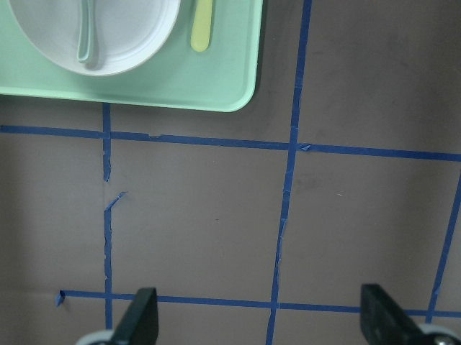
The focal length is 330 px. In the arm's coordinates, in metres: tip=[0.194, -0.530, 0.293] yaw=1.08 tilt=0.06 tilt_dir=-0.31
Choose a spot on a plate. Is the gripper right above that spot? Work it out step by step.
Plate: at (133, 28)
Going straight down, the gripper lands at: (240, 181)
Gap right in the picture ≈ -0.125 m
Gap up in the picture ≈ 0.194 m
Picture right, in the arm's axes = (cos(yaw), sin(yaw)) = (cos(1.08), sin(1.08)) = (0.471, 0.882)
Picture up, in the arm's axes = (-sin(yaw), cos(yaw)) = (-0.882, 0.471)
Move = gap right * picture right + gap up * picture up = -0.125 * (0.471, 0.882) + 0.194 * (-0.882, 0.471) = (-0.230, -0.019) m
Target = tip + move = (0.194, -0.530) + (-0.230, -0.019) = (-0.036, -0.549) m
Length of the move = sqrt((-0.230)^2 + (-0.019)^2) = 0.231 m
Lined up (within 0.02 m)? 0.231 >= 0.02, so no
